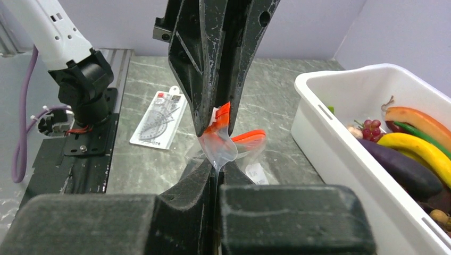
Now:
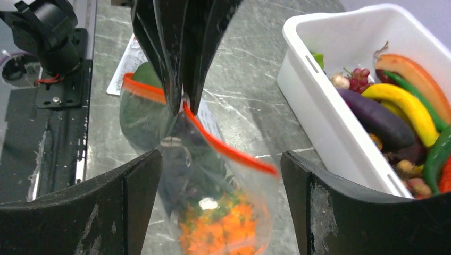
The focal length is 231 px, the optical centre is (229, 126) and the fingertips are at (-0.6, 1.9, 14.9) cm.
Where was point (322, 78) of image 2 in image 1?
[336, 124]
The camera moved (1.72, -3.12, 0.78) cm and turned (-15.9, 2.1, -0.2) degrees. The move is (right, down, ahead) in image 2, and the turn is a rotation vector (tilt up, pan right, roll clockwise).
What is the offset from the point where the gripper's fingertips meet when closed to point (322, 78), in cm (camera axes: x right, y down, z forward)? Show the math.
In image 1: (336, 124)
Lens distortion: small
Without the rotation = (336, 124) rotated by (15.9, -2.1, 0.2) degrees = (330, 59)
Parallax in y = 59 - 78 = -19 px
Pixels from centre = 59 - 126 = -67 px
Depth = (focal length × move down - pixels from centre × move ahead) / parallax = (231 × (-3.12) - (-67) × 0.78) / (-19) = (-720.72 - (-52.26)) / (-19) = -668.46 / (-19) = 35.2 cm
Right of the camera = (x - centre x) × depth / focal length = (322 - 229) × 35.2 / 231 = 14.2 cm
Down from the camera = (y - centre y) × depth / focal length = (78 - 126) × 35.2 / 231 = -7.3 cm
Offset = (right, down, depth) - fingertips = (14.2, -7.3, 35.2) - (-0.6, 1.9, 14.9) = (14.8, -9.2, 20.3) cm
If I closed now, would that point be between the fingertips? no
